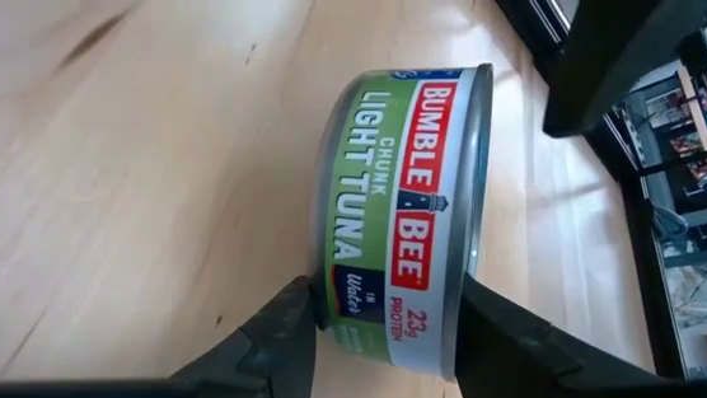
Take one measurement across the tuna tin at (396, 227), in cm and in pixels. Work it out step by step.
True size ~ 6.8 cm
Edge pixels: (384, 359), (411, 70)
Apparent size = sqrt((411 - 384)**2 + (359 - 70)**2) = 290 px
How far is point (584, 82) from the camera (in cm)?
9.1
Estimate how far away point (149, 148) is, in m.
0.104
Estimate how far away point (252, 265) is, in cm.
11.6
